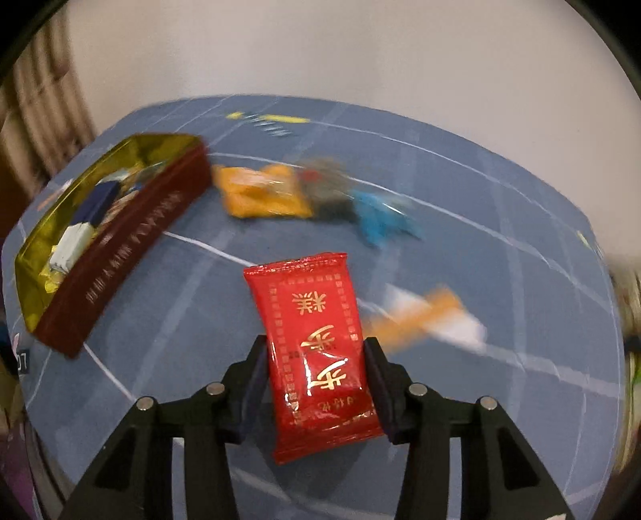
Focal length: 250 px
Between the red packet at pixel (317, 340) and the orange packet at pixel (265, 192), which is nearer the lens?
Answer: That's the red packet.
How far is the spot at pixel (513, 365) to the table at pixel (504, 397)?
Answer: 27 millimetres or so.
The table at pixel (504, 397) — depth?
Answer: The camera is 120 millimetres from the table at pixel (504, 397).
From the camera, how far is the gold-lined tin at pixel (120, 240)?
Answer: Estimated at 149 millimetres.
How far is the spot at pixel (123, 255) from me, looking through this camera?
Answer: Its depth is about 156 millimetres.
